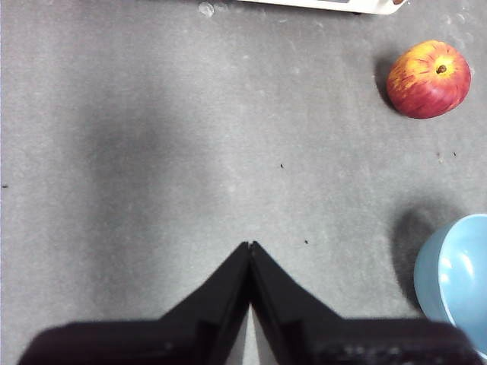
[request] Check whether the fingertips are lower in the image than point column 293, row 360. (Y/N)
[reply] N.
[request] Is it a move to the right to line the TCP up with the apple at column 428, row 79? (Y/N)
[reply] Y.
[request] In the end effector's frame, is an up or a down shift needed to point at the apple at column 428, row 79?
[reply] Up.
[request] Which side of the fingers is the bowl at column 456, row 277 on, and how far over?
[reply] Right by 20.3 centimeters.
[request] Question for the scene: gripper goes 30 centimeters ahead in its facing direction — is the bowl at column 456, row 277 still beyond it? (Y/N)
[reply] N.
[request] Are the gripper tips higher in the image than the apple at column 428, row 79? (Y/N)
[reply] N.
